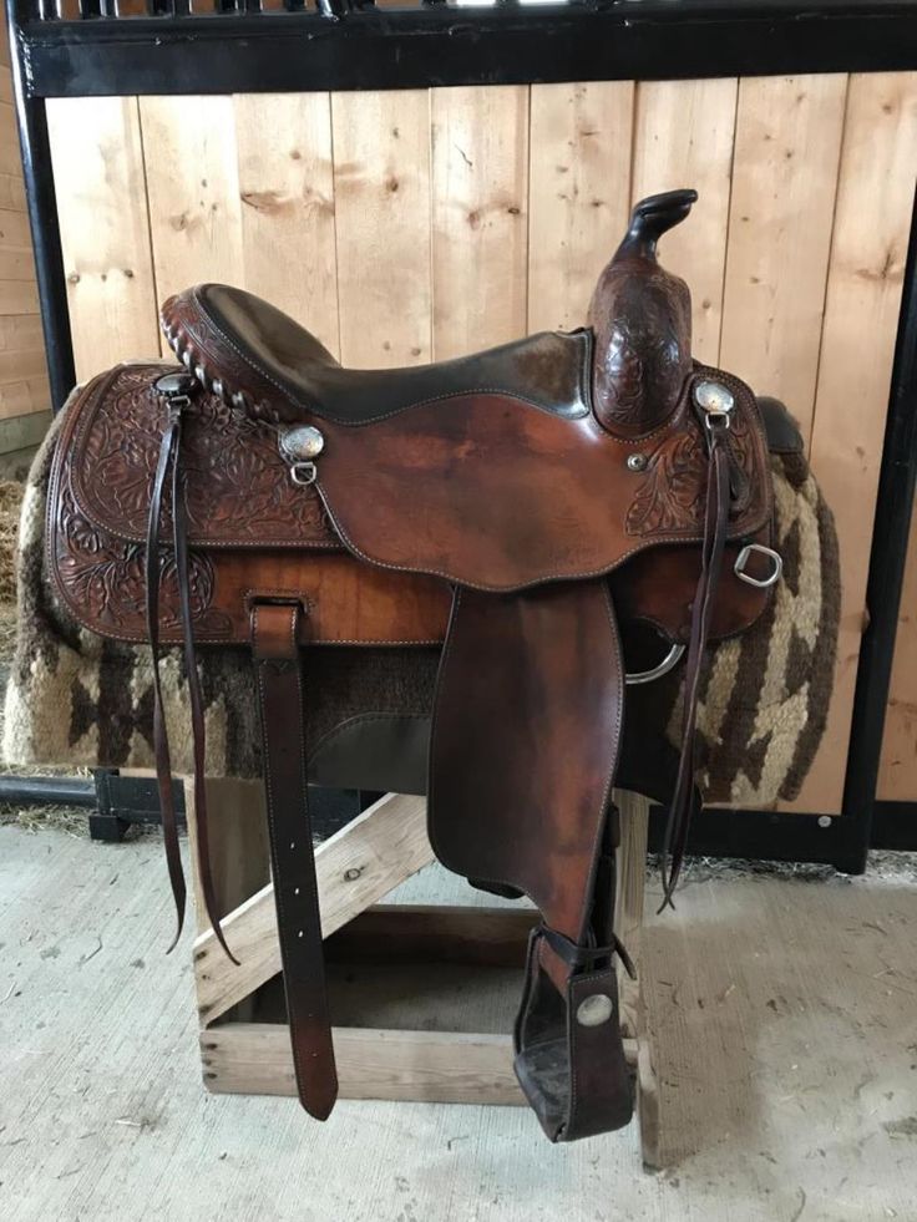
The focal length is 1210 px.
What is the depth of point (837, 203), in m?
1.685
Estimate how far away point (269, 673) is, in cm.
116.0
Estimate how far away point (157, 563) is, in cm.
113.6
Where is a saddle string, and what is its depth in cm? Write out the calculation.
Pixel: (191, 668)
Opposite edges: (166, 399), (176, 942)
Apparent span = √((176 - 166)² + (942 - 399)²) = 543 px
Physical span ≈ 52.0 cm
Distance from the camera = focal length · physical span / apparent span = 1210 · 52.0 / 543 = 115.9 cm
